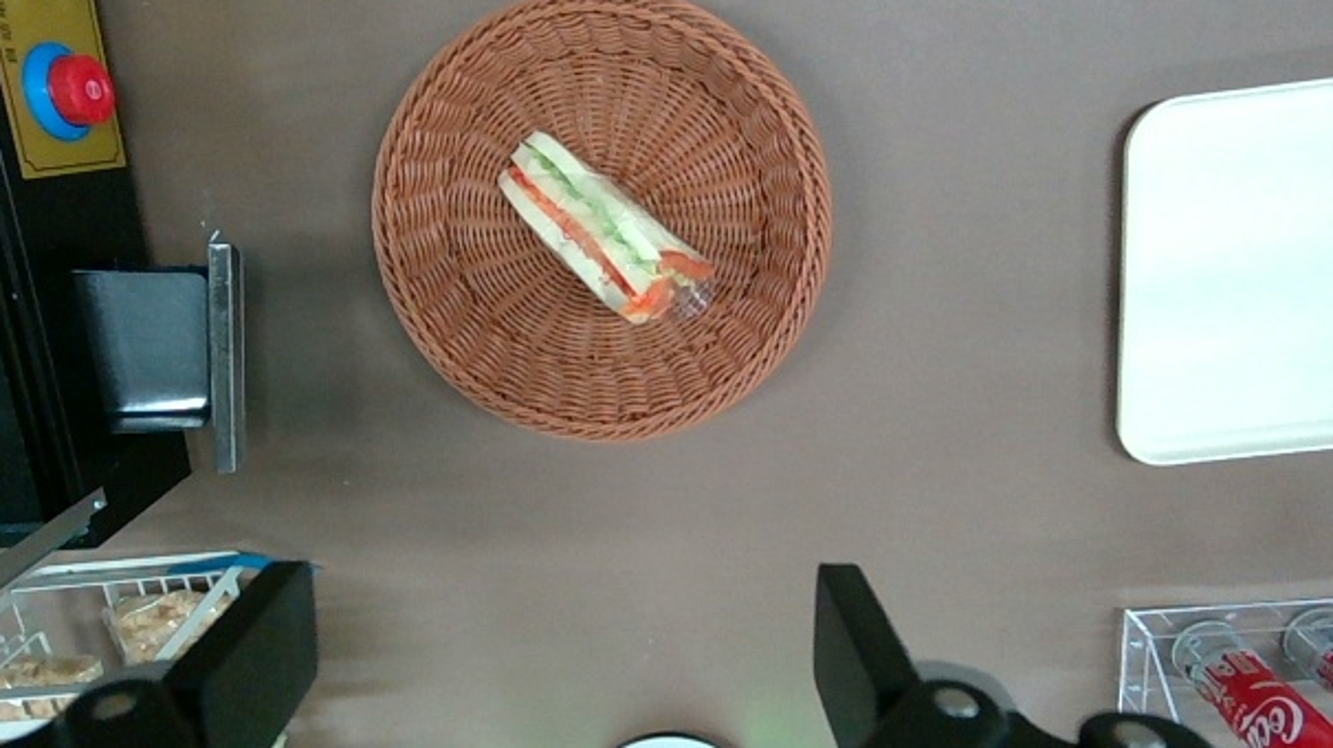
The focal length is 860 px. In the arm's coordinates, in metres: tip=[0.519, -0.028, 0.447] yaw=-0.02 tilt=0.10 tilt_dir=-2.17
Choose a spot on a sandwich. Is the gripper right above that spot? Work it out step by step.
Sandwich: pixel (603, 225)
Going straight down, the gripper lands at: (641, 252)
Offset right in the picture ~ -0.023 m
Offset up in the picture ~ 0.013 m
Picture right, in the arm's axes = (cos(yaw), sin(yaw)) = (cos(-0.02), sin(-0.02)) = (1.000, -0.020)
Picture up, in the arm's axes = (-sin(yaw), cos(yaw)) = (0.020, 1.000)
Move = offset right * picture right + offset up * picture up = -0.023 * (1.000, -0.020) + 0.013 * (0.020, 1.000) = (-0.023, 0.013) m
New position = tip + move = (0.519, -0.028) + (-0.023, 0.013) = (0.496, -0.015) m
Length of the move = sqrt((-0.023)**2 + 0.013**2) = 0.026 m
Lined up (within 0.02 m)? 0.026 >= 0.02, so no
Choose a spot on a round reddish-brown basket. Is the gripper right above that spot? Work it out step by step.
Round reddish-brown basket: pixel (478, 361)
Going straight down, the gripper lands at: (641, 252)
Offset right in the picture ~ -0.117 m
Offset up in the picture ~ -0.091 m
Picture right, in the arm's axes = (cos(yaw), sin(yaw)) = (cos(-0.02), sin(-0.02)) = (1.000, -0.020)
Picture up, in the arm's axes = (-sin(yaw), cos(yaw)) = (0.020, 1.000)
Move = offset right * picture right + offset up * picture up = -0.117 * (1.000, -0.020) + (-0.091) * (0.020, 1.000) = (-0.119, -0.089) m
New position = tip + move = (0.519, -0.028) + (-0.119, -0.089) = (0.400, -0.117) m
Length of the move = sqrt((-0.119)**2 + (-0.089)**2) = 0.149 m
Lined up (within 0.02 m)? 0.149 >= 0.02, so no
